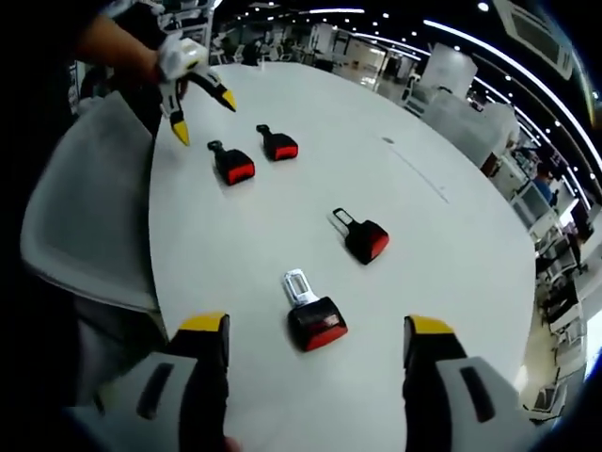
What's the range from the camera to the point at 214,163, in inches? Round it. It's roughly 12 inches from the lens.
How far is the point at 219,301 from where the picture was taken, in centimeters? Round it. The depth is 19 centimeters.
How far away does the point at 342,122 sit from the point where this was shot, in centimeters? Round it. Depth: 52 centimeters.
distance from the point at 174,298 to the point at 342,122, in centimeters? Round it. Close to 58 centimeters.
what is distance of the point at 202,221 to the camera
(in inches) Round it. It's 9 inches away.
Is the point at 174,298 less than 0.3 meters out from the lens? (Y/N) Y
